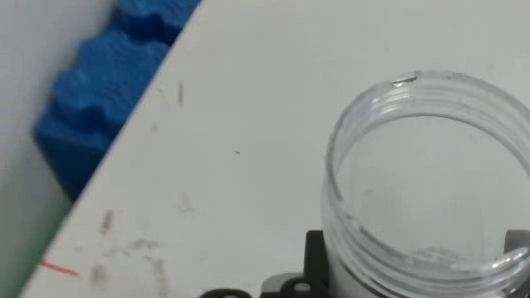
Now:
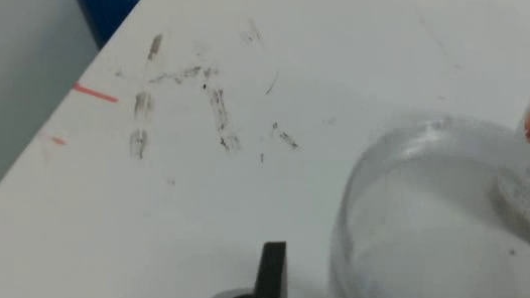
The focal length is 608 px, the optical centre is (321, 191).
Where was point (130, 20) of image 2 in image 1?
[86, 198]
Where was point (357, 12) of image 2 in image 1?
[269, 183]
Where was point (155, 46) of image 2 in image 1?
[107, 222]
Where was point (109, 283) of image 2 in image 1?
out of view
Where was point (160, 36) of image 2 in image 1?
[111, 212]
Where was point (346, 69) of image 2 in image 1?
[260, 236]
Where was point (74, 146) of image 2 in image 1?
out of view
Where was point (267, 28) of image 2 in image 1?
[198, 200]
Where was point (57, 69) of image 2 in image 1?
[19, 205]
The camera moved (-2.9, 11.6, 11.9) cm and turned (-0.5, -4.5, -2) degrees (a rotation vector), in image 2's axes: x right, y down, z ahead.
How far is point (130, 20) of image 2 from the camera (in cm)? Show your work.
Same point in image 1: (86, 198)
Lens distortion: small
Corrected for the turn = (86, 198) rotated by (0.5, 4.5, 2) degrees = (139, 185)
Disparity in y = 185 - 20 = 165 px
Pixels from centre = 185 - 191 = -6 px
Depth = (focal length × move down - pixels from centre × move ahead) / disparity = (608 × 11.6 - (-6) × 11.9) / 165 = (7052.8 - (-71.4)) / 165 = 7124.2 / 165 = 43.2 cm
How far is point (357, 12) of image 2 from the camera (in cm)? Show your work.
Same point in image 1: (269, 183)
Lens distortion: small
Corrected for the turn = (269, 183) rotated by (0.5, 4.5, 2) degrees = (317, 177)
Disparity in y = 177 - 12 = 165 px
Pixels from centre = 177 - 191 = -14 px
Depth = (focal length × move down - pixels from centre × move ahead) / disparity = (608 × 11.6 - (-14) × 11.9) / 165 = (7052.8 - (-166.6)) / 165 = 7219.4 / 165 = 43.8 cm
